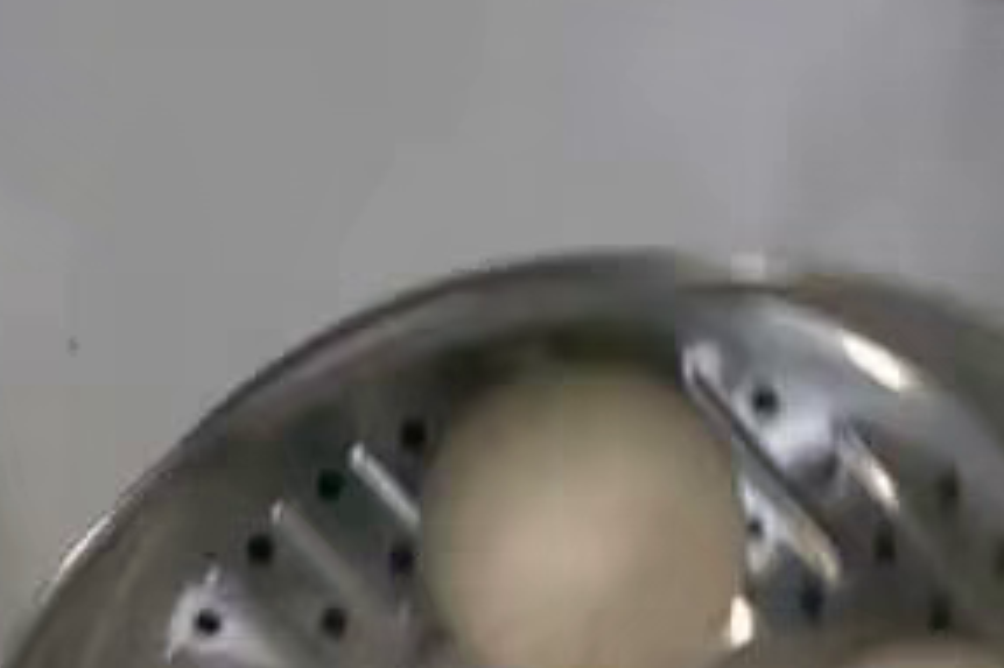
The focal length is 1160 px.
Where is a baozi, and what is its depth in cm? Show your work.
Location: (585, 529)
Edge pixels: (425, 536), (743, 536)
Size in the image = 743 - 425 = 318 px
True size ≈ 6.8 cm
Distance = focal length * true size / size in the image = 1160 * 6.8 / 318 = 24.8 cm
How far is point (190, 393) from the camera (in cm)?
41.0
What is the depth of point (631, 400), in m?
0.250
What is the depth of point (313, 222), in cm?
40.4
